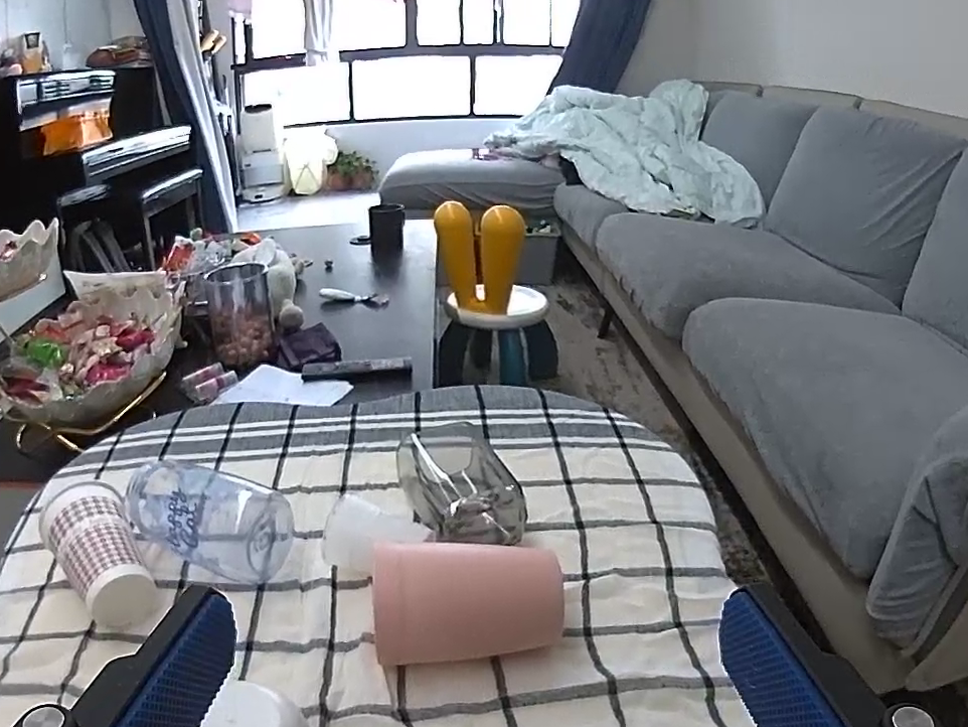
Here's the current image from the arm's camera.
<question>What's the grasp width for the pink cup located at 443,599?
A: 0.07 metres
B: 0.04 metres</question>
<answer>A</answer>
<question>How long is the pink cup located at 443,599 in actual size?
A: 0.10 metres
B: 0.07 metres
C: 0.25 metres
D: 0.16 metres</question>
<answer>A</answer>
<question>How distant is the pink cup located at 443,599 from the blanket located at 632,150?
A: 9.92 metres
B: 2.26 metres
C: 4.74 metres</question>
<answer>B</answer>
